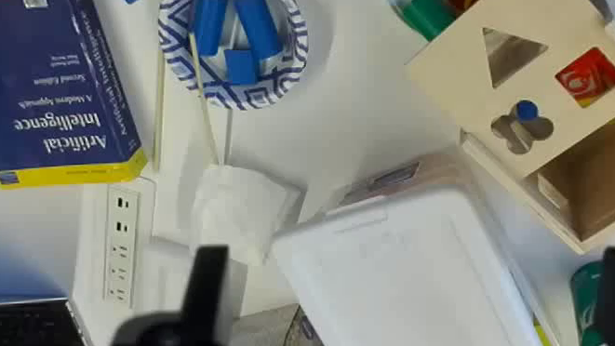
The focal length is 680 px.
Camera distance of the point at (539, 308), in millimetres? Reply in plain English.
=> The point at (539, 308) sits 719 mm from the camera.
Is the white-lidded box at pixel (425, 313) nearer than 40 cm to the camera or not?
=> No.
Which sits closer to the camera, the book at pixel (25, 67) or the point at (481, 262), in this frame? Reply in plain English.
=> Comparing how far the book at pixel (25, 67) and the point at (481, 262) are from the camera, the nearer is the point at (481, 262).
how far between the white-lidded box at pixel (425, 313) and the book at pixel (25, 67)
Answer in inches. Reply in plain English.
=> Between the white-lidded box at pixel (425, 313) and the book at pixel (25, 67), the distance is 19.2 in.
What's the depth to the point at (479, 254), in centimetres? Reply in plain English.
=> Looking through the camera, the point at (479, 254) is about 60.9 cm away.
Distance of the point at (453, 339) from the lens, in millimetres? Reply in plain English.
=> The z-distance from the camera to the point at (453, 339) is 664 mm.
